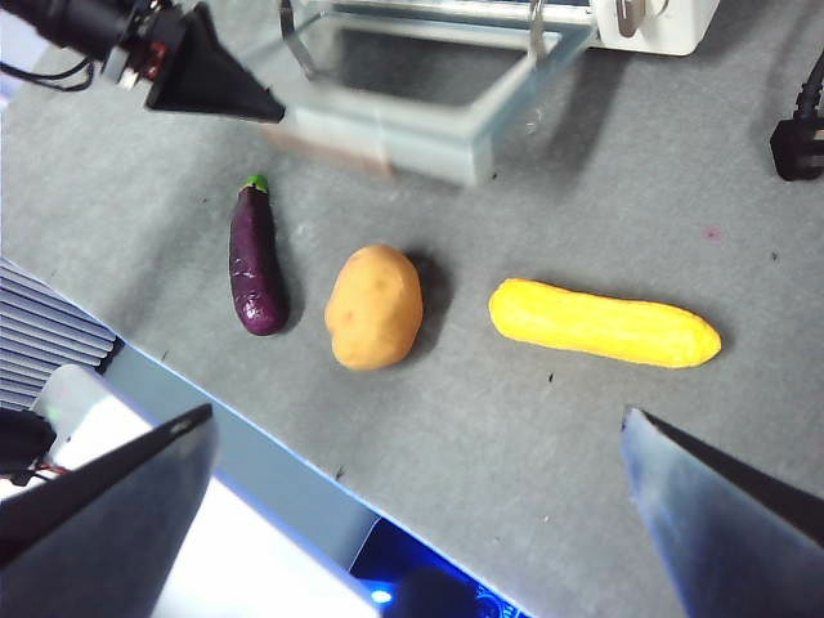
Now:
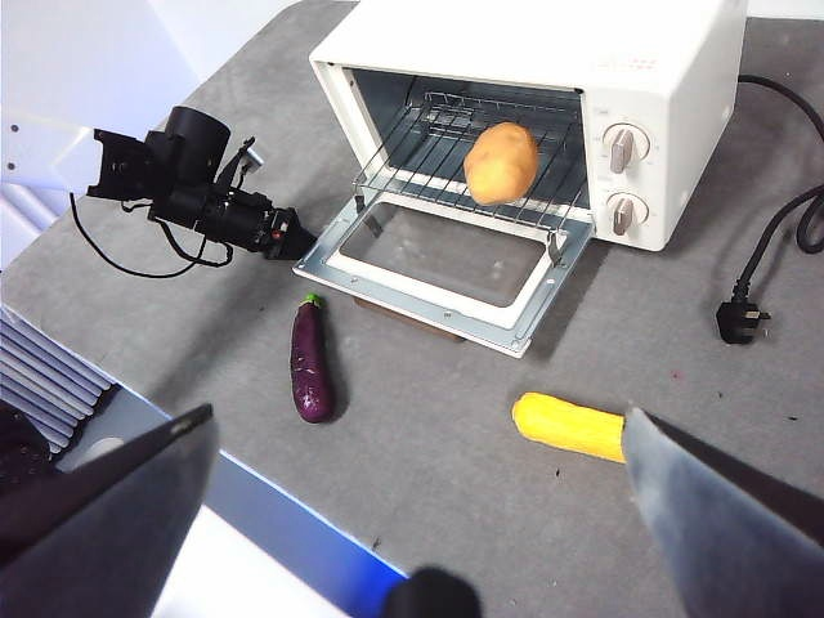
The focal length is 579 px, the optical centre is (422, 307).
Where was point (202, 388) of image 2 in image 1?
[150, 301]
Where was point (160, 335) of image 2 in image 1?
[104, 243]
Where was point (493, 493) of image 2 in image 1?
[472, 408]
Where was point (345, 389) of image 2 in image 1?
[300, 291]
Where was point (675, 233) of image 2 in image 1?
[712, 25]
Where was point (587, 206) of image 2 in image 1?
[585, 3]
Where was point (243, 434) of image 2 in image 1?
[194, 353]
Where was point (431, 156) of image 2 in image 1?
out of view
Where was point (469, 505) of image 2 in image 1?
[443, 423]
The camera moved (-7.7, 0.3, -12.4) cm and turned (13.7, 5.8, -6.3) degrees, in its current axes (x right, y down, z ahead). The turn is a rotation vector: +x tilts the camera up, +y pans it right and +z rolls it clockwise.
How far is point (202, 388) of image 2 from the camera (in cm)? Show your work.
Same point in image 1: (150, 301)
Lens distortion: small
With the camera's turn undone = (150, 301) rotated by (-13.7, -5.8, 6.3) degrees = (62, 409)
Parallax in x = 62 - 202 = -140 px
Pixels from centre = 62 - 422 = -360 px
Depth = (focal length * move right - pixels from centre * move ahead) / parallax = (579 * (-7.7) - (-360) * (-12.4)) / (-140) = (-4458.3 - 4464) / (-140) = -8922.3 / (-140) = 63.7 cm
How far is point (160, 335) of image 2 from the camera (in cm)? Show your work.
Same point in image 1: (104, 243)
Lens distortion: small
With the camera's turn undone = (104, 243) rotated by (-13.7, -5.8, 6.3) degrees = (27, 342)
Parallax in x = 27 - 160 = -133 px
Pixels from centre = 27 - 422 = -395 px
Depth = (focal length * move right - pixels from centre * move ahead) / parallax = (579 * (-7.7) - (-395) * (-12.4)) / (-133) = (-4458.3 - 4898) / (-133) = -9356.3 / (-133) = 70.3 cm
